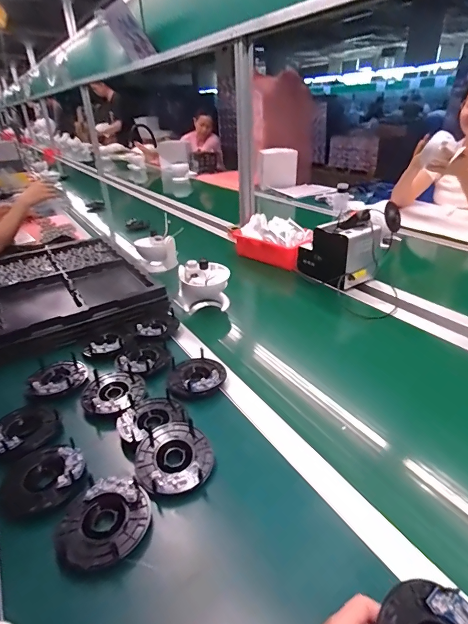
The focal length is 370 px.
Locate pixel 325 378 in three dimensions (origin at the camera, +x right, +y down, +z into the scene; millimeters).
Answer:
(273, 199, 1101)

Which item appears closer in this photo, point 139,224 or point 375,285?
point 375,285

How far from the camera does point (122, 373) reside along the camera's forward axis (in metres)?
0.663

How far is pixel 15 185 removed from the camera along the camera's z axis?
7.903 feet

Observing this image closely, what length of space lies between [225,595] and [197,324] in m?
0.601

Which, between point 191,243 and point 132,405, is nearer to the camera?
point 132,405

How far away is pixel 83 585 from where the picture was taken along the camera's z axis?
0.402m

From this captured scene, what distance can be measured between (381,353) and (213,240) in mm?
663

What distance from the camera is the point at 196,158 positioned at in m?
2.686

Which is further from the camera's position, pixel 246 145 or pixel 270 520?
pixel 246 145

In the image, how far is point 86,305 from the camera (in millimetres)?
795

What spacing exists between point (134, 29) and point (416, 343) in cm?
152.4

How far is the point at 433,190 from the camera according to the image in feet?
4.700

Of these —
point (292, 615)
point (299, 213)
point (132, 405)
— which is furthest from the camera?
point (299, 213)

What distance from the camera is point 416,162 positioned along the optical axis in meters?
1.399

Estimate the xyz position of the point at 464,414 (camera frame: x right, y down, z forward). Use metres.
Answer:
(0.613, 0.273, 0.978)

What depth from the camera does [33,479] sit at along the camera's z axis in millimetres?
489

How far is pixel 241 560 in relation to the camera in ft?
1.579

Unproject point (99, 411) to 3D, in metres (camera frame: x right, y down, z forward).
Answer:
(-0.212, 0.156, 0.581)

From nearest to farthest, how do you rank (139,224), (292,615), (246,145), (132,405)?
(292,615), (132,405), (246,145), (139,224)

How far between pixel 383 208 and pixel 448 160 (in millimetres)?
418

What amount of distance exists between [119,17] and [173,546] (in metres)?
1.677

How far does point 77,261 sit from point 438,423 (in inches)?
44.61
